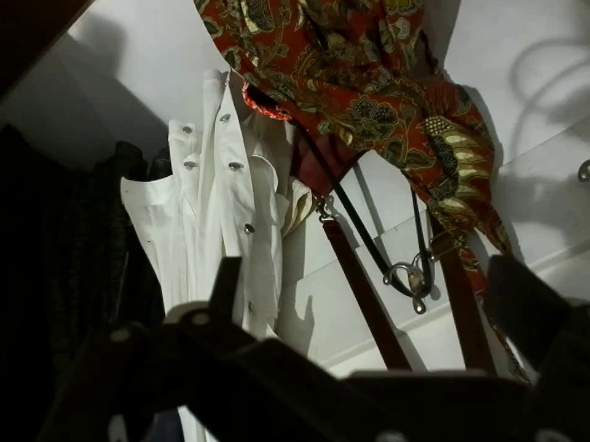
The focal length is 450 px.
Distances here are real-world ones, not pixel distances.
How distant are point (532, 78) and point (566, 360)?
60.5 centimetres

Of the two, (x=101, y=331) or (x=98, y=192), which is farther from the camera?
(x=98, y=192)

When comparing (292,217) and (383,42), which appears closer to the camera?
(383,42)

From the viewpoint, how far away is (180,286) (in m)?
0.641

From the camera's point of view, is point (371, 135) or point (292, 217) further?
point (292, 217)

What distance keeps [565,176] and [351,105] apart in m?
0.245

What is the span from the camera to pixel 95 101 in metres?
0.961

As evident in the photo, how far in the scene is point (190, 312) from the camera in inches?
4.63

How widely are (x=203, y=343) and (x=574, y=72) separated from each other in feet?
2.035

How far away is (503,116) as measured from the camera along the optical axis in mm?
600

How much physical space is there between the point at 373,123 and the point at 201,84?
0.558 metres

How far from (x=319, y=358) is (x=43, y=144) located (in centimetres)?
83.4

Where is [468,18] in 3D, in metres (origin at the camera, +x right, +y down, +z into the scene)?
(0.276, -0.324, 0.730)

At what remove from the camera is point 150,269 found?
2.350 feet

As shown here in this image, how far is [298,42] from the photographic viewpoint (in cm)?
60.9

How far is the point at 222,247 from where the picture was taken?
581 millimetres

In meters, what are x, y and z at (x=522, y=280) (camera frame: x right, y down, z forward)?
(0.069, 0.018, 0.140)

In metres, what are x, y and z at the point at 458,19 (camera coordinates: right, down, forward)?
(0.264, -0.326, 0.740)

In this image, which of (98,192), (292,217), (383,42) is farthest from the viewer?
(98,192)

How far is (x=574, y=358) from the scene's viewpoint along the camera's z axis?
9.4 centimetres

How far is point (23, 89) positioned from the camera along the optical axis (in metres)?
0.925

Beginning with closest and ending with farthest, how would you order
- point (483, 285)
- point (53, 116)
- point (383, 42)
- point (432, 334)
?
point (483, 285), point (432, 334), point (383, 42), point (53, 116)

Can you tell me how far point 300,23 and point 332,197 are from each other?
267 mm
